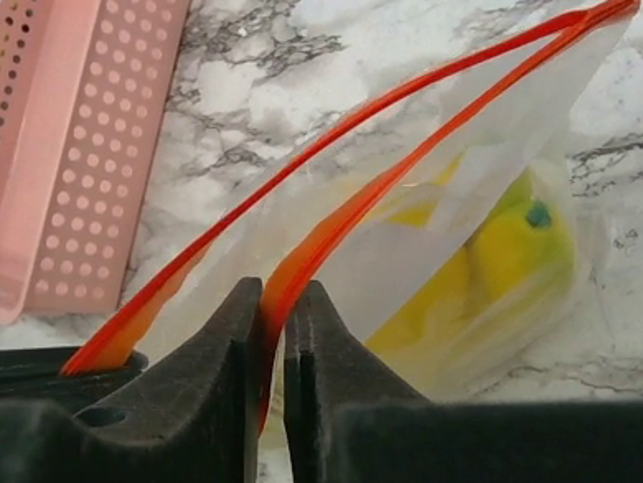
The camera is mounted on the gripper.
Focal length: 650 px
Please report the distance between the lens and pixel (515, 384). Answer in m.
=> 0.315
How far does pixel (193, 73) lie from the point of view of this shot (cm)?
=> 47.4
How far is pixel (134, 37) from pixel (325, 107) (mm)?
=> 153
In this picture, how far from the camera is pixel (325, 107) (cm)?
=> 40.3
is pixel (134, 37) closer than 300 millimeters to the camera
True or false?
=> False.
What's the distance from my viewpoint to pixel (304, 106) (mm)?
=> 413
